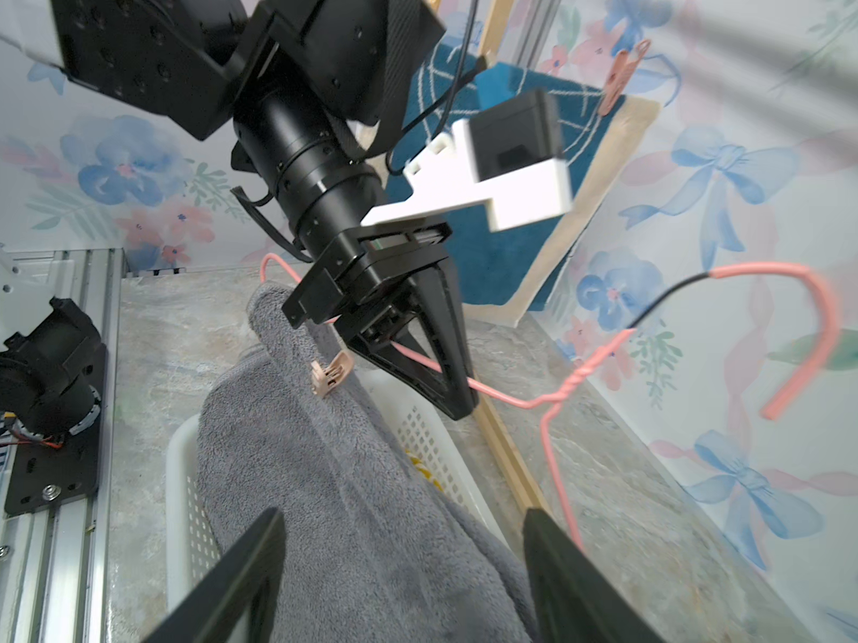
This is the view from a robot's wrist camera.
<question>Teleop check: in the wrist view, should I jog up or down to line up with the grey towel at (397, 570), and how far? A rough figure will do.</question>
<answer>down by 18 cm</answer>
<question>find the forward offset of the grey towel from the fingertips along the approach axis
A rough figure will do.</question>
<answer>10 cm</answer>
